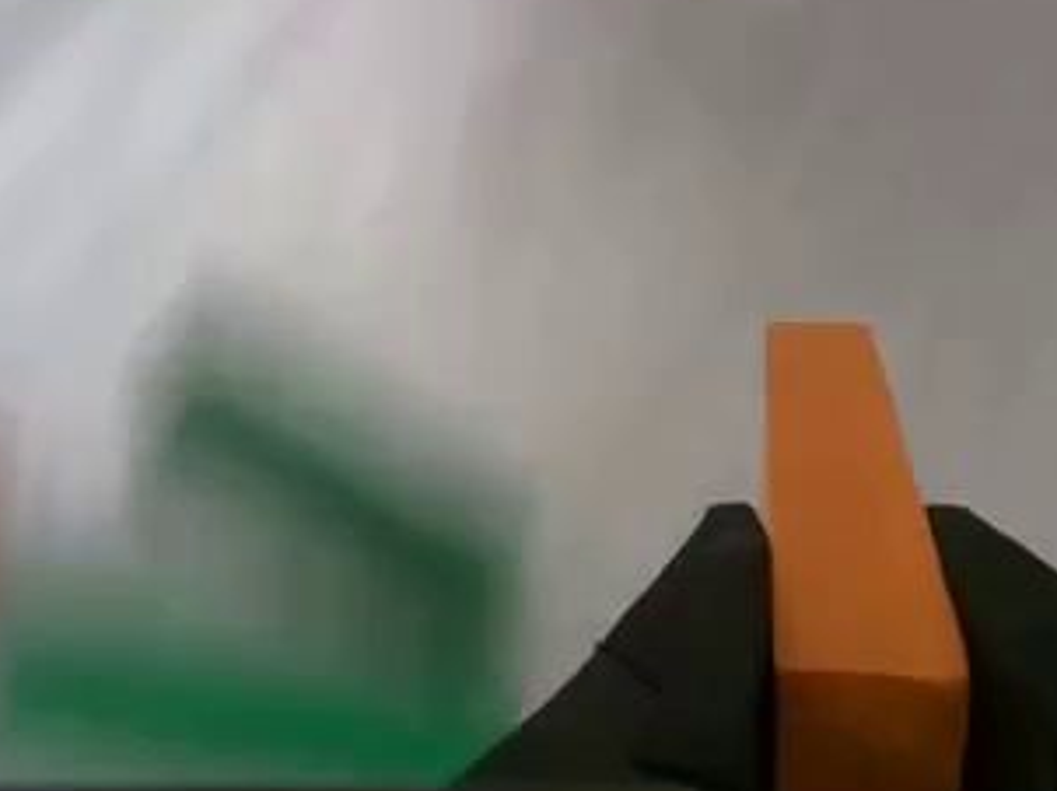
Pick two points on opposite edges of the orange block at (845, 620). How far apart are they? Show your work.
True size ≈ 1.3 cm
Edges: (773, 622), (952, 619)
Apparent size = √((952 − 773)² + (622 − 619)²) = 179 px
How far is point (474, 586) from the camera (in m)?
0.236
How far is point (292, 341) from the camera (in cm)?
22.6
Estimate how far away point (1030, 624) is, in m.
0.078
